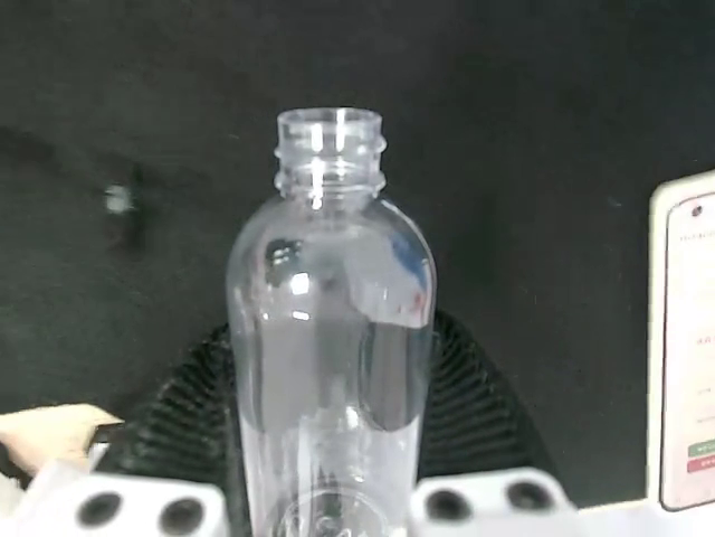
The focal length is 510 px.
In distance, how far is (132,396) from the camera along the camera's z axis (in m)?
0.200

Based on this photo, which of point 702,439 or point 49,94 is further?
point 702,439

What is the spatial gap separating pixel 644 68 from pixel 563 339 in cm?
10.3

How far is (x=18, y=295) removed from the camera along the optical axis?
0.182 meters

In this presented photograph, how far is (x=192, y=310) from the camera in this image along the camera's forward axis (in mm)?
190

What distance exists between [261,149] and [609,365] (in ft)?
0.542

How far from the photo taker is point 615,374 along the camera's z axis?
0.703 ft

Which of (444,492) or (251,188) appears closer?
(444,492)

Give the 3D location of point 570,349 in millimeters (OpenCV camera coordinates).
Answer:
(90, 35, 209)

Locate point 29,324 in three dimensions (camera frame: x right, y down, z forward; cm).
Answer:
(-11.7, 2.3, 18.6)

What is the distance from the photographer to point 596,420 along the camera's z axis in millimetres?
222

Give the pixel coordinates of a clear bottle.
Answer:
[330,324]

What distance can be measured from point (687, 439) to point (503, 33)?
0.629 ft

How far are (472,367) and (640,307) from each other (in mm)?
132

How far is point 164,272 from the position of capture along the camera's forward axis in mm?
184

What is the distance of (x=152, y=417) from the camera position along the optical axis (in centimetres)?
9.2

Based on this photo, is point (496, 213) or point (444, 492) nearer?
point (444, 492)

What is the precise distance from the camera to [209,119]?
167 mm
